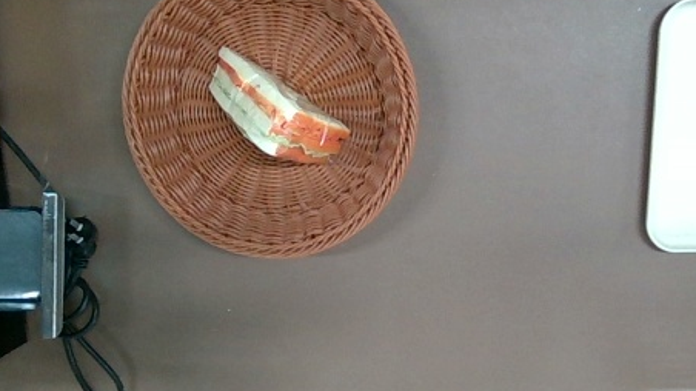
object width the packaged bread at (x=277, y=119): 2.3 inches
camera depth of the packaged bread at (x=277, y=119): 20.2 inches
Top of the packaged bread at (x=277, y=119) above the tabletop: 5.2 inches
